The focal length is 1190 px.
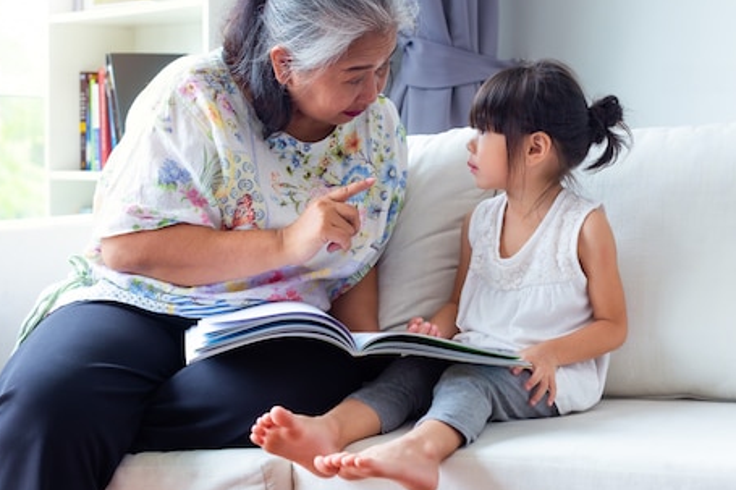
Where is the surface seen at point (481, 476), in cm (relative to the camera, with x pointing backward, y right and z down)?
(-136, 13, 26)

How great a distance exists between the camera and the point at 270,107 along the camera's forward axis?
1677mm

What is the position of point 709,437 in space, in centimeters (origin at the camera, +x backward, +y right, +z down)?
(-141, 40, 22)

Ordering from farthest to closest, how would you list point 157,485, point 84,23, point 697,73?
point 84,23
point 697,73
point 157,485

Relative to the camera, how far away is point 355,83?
1630mm

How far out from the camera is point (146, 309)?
5.45 feet

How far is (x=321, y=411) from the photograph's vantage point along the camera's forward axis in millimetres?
1557

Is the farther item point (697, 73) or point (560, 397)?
point (697, 73)

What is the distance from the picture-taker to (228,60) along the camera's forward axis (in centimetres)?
173

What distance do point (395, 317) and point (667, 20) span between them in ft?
3.41

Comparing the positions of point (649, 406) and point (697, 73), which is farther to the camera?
point (697, 73)

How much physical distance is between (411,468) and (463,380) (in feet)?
0.79

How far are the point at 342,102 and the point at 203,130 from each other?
0.20 metres

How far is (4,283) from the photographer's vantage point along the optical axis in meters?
1.87

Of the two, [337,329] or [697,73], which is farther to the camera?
[697,73]

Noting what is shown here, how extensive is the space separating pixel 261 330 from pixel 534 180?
0.51m

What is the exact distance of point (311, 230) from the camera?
5.03 feet

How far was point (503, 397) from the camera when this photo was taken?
1550 mm

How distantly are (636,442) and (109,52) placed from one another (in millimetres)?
2031

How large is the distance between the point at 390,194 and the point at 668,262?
0.42 m

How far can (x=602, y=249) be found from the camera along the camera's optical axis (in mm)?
1655

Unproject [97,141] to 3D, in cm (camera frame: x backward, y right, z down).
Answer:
(-291, -67, -25)

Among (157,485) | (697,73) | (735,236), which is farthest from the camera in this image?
(697,73)
